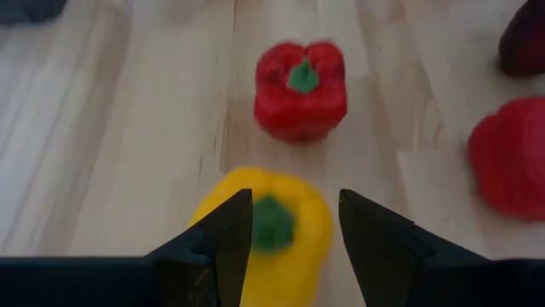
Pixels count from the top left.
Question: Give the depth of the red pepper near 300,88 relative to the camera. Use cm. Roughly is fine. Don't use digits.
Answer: seventeen centimetres

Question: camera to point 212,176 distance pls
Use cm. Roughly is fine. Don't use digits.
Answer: twenty-two centimetres

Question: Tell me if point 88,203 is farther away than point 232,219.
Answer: yes

